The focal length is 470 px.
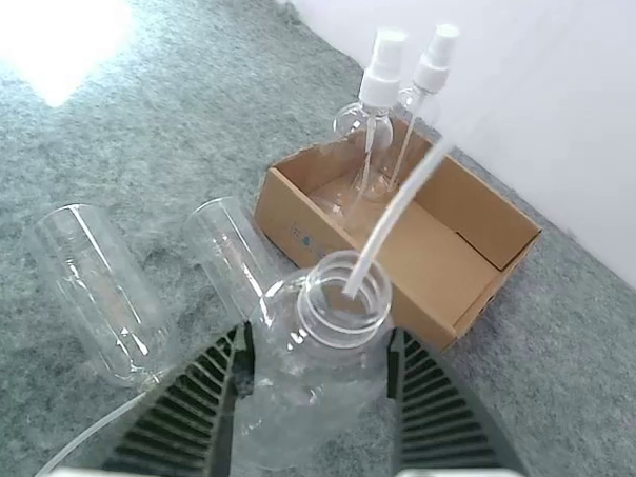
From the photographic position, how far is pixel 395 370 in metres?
0.12

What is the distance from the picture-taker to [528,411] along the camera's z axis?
0.32 metres

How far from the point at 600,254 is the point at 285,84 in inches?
14.30

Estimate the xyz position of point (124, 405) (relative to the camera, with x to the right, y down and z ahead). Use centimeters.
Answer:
(-9.1, 7.9, 22.5)

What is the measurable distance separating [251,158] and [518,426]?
0.918ft

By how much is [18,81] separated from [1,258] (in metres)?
0.17

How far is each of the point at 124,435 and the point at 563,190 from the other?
491mm

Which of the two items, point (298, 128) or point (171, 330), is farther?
point (298, 128)

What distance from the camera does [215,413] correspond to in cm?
9.5

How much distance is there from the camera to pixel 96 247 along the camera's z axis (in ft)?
0.95

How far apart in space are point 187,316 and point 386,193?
0.709ft

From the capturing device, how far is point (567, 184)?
0.47 meters

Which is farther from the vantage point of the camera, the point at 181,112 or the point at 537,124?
the point at 537,124

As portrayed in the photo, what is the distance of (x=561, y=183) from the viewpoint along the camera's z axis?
0.48m

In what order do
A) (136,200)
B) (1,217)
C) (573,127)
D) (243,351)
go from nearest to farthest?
(243,351) < (1,217) < (136,200) < (573,127)

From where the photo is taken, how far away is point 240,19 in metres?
0.55

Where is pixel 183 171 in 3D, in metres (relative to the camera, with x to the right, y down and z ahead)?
(-0.101, -0.051, 0.359)

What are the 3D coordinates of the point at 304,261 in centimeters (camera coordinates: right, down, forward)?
(-0.9, 1.6, 32.4)

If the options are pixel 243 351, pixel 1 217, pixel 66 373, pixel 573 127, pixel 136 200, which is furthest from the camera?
pixel 573 127

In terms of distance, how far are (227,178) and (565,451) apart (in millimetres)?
305

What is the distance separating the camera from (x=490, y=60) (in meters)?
0.48

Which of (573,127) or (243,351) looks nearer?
(243,351)

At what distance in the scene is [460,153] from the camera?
1.730 ft
